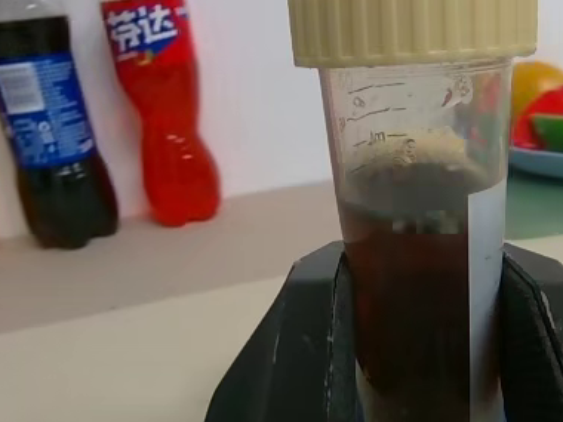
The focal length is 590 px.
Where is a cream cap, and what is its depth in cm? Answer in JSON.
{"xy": [446, 6], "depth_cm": 6.7}
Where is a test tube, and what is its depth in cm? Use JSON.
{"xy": [414, 39], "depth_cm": 6.8}
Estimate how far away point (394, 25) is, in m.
0.068
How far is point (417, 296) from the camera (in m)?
0.080
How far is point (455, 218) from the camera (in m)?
0.076
